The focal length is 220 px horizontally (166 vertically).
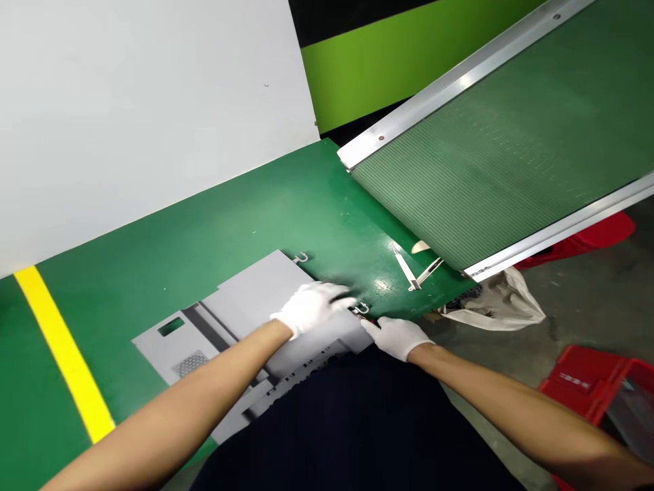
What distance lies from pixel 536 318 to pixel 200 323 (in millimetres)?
1023

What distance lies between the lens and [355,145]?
19.81 inches

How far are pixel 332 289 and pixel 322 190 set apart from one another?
39.2cm

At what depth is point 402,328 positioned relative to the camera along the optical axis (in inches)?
16.13

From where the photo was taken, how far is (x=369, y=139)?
0.49 m

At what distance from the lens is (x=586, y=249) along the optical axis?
2.642 ft

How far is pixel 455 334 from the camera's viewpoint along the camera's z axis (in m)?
1.15

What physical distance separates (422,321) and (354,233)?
98.1 cm

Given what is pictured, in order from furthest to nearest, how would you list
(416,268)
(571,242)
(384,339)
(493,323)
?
(571,242) → (493,323) → (416,268) → (384,339)

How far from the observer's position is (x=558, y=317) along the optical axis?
116.8cm

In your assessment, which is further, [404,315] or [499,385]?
[404,315]

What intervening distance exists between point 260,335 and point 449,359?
1.020 feet

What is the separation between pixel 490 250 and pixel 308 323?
0.40 m

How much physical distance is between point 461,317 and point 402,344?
41.2cm

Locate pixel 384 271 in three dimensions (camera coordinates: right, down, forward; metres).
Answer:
(0.150, 0.090, 0.544)

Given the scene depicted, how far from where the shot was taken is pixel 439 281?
0.52 meters

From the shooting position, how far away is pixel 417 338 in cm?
38.9

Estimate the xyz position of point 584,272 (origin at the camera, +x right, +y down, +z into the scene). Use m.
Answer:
(1.682, 0.235, 1.194)

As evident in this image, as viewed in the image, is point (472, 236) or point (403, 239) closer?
point (472, 236)

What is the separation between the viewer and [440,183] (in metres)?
0.45

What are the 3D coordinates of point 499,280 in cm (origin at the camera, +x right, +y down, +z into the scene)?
(70.4, 18.9, 79.7)

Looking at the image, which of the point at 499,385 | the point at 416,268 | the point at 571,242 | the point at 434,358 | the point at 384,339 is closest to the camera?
the point at 499,385

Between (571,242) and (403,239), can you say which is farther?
(571,242)
